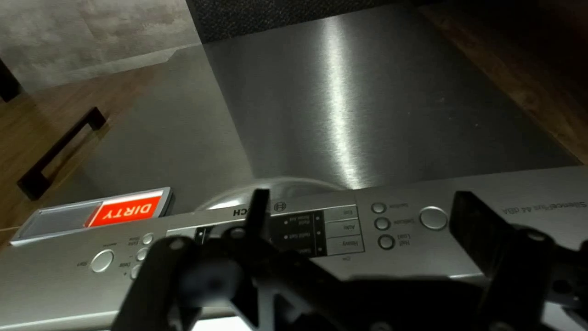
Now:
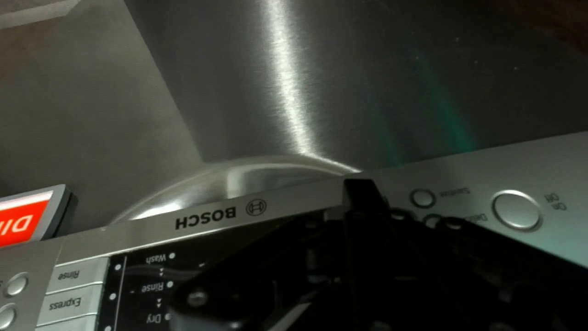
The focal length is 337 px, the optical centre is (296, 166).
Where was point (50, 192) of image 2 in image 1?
[161, 191]
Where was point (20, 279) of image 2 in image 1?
[149, 236]
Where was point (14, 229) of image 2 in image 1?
[142, 211]
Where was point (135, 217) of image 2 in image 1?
[211, 207]
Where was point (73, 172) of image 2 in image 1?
[173, 178]
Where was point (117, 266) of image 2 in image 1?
[200, 233]
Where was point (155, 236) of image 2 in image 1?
[221, 219]
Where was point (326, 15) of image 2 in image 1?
[353, 75]
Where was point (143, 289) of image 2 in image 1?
hidden
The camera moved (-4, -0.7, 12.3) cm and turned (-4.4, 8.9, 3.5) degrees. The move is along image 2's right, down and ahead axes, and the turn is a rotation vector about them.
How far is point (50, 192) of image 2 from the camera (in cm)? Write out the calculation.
Same point in image 1: (161, 191)
Lens distortion: small
Without the rotation = (161, 191) rotated by (4.4, -8.9, -3.5) degrees = (98, 176)
Disparity in x = 98 - 50 = 48 px
Pixels from centre = 98 - 296 = -198 px
Depth = (focal length * move right - pixels from centre * move ahead) / disparity = (337 * (-4) - (-198) * 12.3) / 48 = (-1348 - (-2435.4)) / 48 = 1087.4 / 48 = 22.7 cm
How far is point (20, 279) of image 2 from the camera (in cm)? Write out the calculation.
Same point in image 1: (149, 236)
Lens distortion: small
Without the rotation = (149, 236) rotated by (4.4, -8.9, -3.5) degrees = (89, 225)
Disparity in x = 89 - 20 = 69 px
Pixels from centre = 89 - 296 = -207 px
Depth = (focal length * move right - pixels from centre * move ahead) / disparity = (337 * (-4) - (-207) * 12.3) / 69 = (-1348 - (-2546.1)) / 69 = 1198.1 / 69 = 17.4 cm
